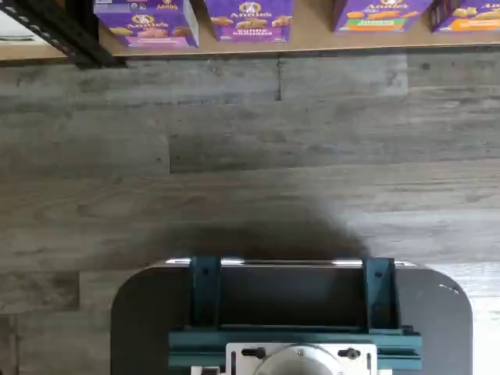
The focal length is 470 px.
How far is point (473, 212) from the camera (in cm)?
97.3
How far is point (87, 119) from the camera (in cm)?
100.0
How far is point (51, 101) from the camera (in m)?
1.003
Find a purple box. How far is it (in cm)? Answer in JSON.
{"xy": [238, 21], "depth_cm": 80.7}
